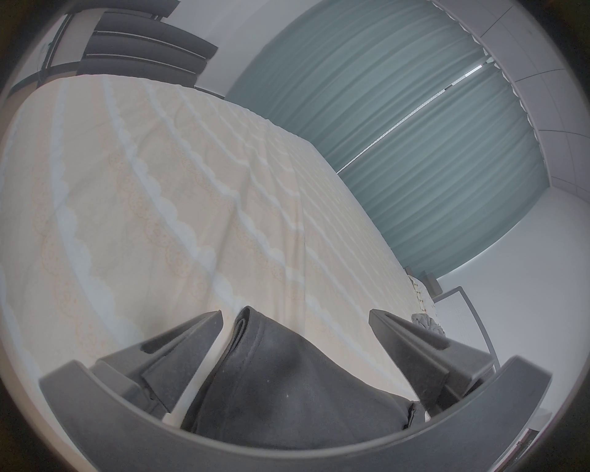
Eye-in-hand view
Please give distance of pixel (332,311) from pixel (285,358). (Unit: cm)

11.5 cm

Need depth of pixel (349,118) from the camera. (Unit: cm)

120.9 cm

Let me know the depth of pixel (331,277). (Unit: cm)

25.1 cm

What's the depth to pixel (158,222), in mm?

101 mm

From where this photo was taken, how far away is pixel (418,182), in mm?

1218 mm

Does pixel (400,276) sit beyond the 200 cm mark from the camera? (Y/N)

N

